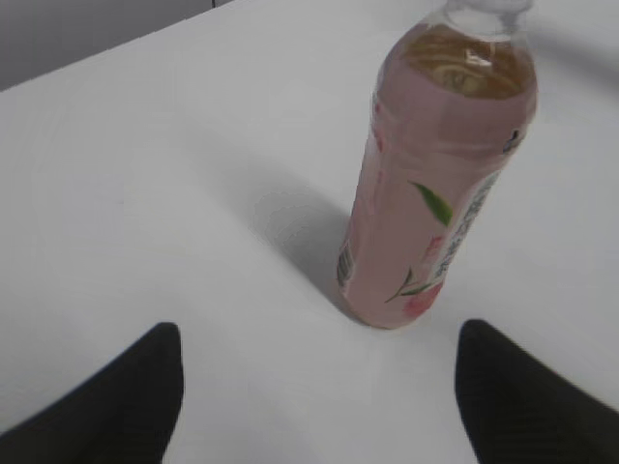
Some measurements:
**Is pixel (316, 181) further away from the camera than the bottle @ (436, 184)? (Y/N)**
Y

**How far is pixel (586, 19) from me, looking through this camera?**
roughly 57.0 cm

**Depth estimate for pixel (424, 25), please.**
roughly 18.0 cm

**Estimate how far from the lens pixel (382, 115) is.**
roughly 19.0 cm

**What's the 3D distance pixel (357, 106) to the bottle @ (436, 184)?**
roughly 25.7 cm

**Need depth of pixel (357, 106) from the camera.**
roughly 43.6 cm

